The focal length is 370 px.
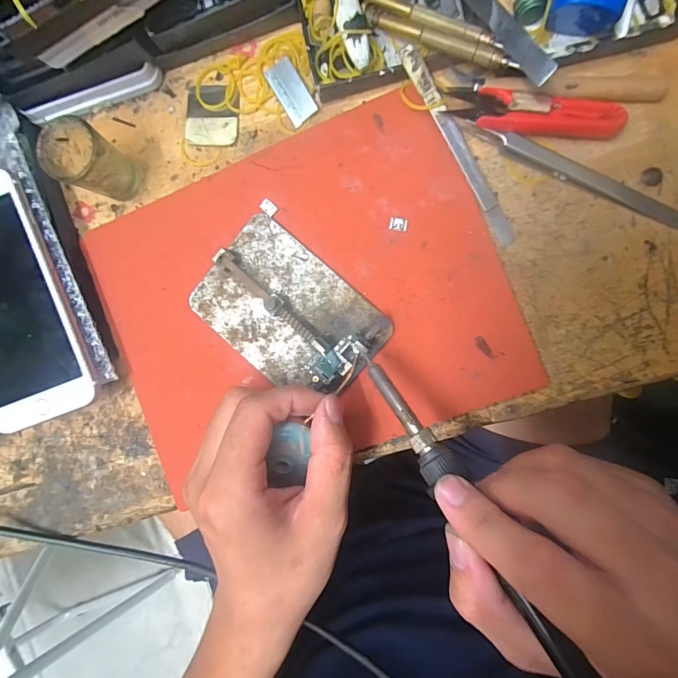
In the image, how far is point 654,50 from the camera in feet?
0.696

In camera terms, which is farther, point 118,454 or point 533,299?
point 118,454

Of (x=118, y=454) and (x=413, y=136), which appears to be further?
(x=118, y=454)

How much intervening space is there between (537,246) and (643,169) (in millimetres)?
72

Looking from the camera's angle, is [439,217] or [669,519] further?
[439,217]

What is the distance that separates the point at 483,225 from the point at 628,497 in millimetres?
157

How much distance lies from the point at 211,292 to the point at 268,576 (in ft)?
0.547

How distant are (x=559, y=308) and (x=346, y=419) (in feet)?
0.490

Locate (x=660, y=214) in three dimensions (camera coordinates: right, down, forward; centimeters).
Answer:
(19.0, -7.4, 21.7)

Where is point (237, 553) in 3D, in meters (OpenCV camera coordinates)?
(-0.047, 0.099, 0.172)

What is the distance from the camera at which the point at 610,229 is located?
22.2 cm

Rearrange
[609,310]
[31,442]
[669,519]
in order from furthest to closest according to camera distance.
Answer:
[31,442]
[609,310]
[669,519]

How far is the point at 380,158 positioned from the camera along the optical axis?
231mm

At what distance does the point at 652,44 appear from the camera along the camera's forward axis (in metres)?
0.212

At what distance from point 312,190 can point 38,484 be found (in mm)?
290

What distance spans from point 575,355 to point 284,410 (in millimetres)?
179

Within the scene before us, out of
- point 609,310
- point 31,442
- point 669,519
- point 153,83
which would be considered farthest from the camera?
point 31,442

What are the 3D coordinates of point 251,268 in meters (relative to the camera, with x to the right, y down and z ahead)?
(-0.057, -0.046, 0.240)

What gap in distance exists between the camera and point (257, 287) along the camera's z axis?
23.7 cm

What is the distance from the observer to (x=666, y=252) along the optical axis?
21.8 centimetres

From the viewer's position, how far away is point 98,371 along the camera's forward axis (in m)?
0.240

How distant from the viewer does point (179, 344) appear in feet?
0.823

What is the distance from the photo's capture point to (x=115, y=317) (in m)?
0.255
